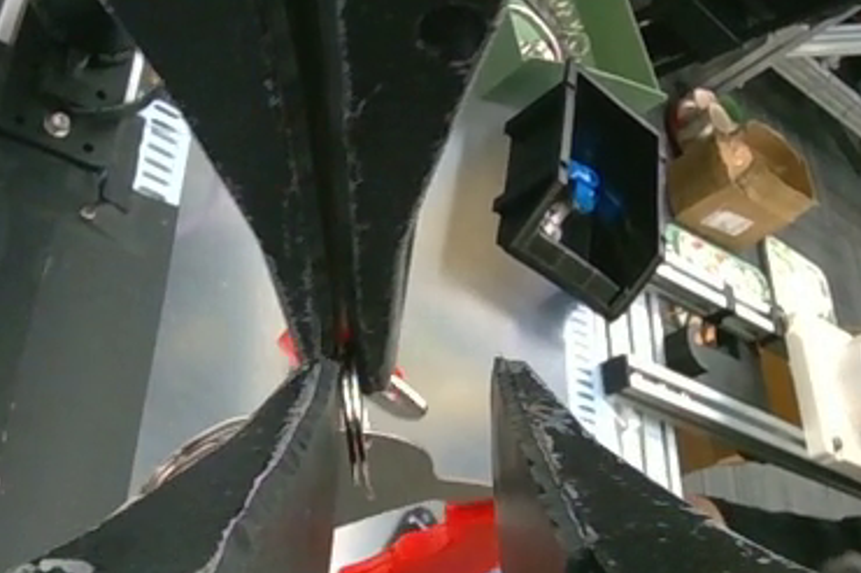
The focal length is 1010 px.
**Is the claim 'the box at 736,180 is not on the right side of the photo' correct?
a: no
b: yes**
a

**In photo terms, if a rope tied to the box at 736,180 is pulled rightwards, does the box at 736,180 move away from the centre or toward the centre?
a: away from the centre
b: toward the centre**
a

